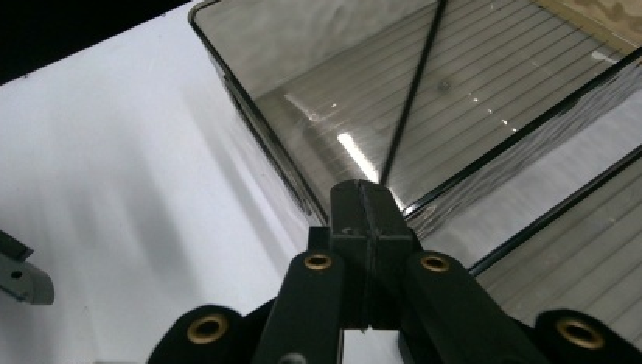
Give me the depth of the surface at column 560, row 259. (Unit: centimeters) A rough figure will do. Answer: About 17 centimeters from the camera.
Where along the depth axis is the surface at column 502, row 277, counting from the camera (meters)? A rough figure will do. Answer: Somewhere near 0.17 meters.
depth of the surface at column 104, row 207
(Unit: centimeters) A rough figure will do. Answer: Looks like 22 centimeters.
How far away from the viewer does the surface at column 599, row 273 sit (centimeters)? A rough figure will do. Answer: Approximately 17 centimeters.
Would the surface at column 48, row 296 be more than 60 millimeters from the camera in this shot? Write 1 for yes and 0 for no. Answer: 1
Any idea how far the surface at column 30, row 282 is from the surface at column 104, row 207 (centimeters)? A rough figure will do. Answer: About 10 centimeters apart.
